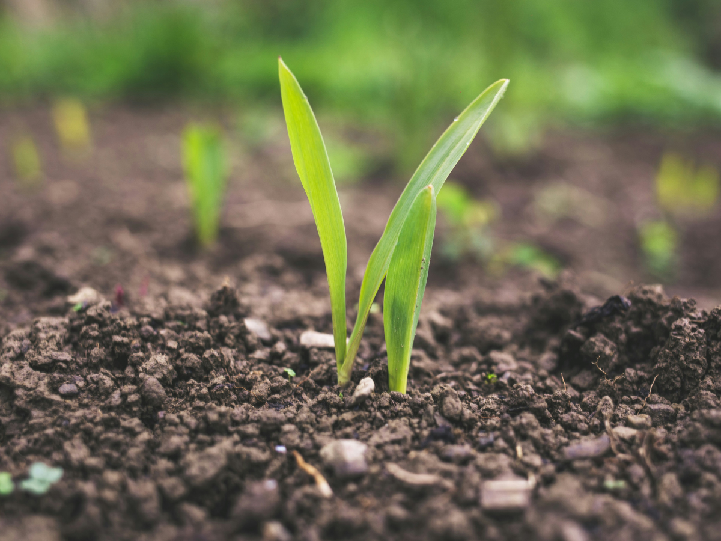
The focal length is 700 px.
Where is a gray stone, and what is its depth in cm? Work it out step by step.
Location: (506, 494)
Edges: (480, 498), (530, 490)
Apparent span = sqrt((530 - 480)^2 + (498 - 490)^2) = 51 px
Actual span ≈ 1.3 cm
Distance from the camera = focal length * actual span / apparent span = 700 * 1.3 / 51 = 17.8 cm
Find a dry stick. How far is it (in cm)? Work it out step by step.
Location: (314, 475)
Edges: (293, 451), (331, 495)
Apparent span = sqrt((331 - 293)^2 + (495 - 451)^2) = 58 px
Actual span ≈ 1.6 cm
Distance from the camera = focal length * actual span / apparent span = 700 * 1.6 / 58 = 19.3 cm
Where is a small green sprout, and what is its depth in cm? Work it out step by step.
Location: (396, 237)
Edges: (281, 61), (390, 389)
Apparent span = sqrt((390 - 281)^2 + (389 - 61)^2) = 346 px
Actual span ≈ 10.0 cm
Distance from the camera = focal length * actual span / apparent span = 700 * 10.0 / 346 = 20.2 cm
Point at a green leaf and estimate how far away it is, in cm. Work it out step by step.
Location: (318, 196)
Edges: (280, 60), (340, 365)
Apparent span = sqrt((340 - 280)^2 + (365 - 60)^2) = 311 px
Actual span ≈ 8.9 cm
Distance from the camera = focal length * actual span / apparent span = 700 * 8.9 / 311 = 20.0 cm
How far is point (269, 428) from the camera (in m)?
0.20
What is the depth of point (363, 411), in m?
0.21
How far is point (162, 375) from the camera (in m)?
0.22
